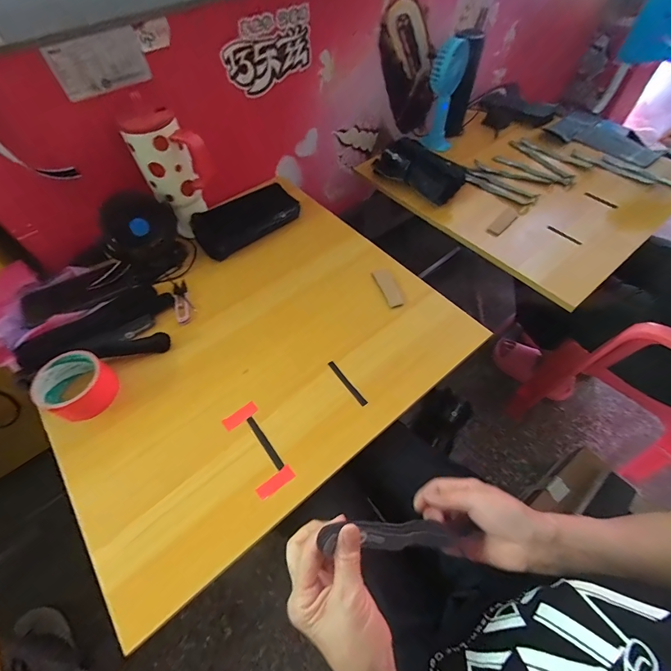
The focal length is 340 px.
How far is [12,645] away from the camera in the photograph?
723mm

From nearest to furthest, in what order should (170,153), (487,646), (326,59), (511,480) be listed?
(487,646)
(170,153)
(326,59)
(511,480)

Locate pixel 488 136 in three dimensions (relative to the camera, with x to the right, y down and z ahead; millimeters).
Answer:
(397, -518, 883)

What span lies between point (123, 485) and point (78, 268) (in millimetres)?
413

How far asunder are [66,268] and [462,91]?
0.94m

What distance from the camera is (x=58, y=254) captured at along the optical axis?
24.66 inches

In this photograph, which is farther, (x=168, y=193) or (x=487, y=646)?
(x=168, y=193)

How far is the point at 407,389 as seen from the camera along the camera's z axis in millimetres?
638

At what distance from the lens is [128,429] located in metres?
0.48

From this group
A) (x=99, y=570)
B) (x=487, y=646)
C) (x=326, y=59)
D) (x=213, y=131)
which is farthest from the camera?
(x=213, y=131)

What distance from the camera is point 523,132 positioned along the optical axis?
0.93 m

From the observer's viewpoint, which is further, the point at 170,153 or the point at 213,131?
the point at 213,131

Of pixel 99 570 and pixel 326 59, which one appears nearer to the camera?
pixel 99 570

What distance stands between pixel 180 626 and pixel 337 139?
1216 millimetres

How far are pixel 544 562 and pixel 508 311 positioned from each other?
41.01 inches

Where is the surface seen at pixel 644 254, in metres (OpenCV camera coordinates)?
(0.668, -0.174, 0.735)

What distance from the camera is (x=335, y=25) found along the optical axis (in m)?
0.69

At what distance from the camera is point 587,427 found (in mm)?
1043

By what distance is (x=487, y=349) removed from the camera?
111.8 cm

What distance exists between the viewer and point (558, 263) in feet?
3.09

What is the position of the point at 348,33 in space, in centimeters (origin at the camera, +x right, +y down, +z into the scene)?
(2.7, -61.6, 69.3)

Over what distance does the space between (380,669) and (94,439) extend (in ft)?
1.38

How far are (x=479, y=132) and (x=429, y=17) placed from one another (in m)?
0.28
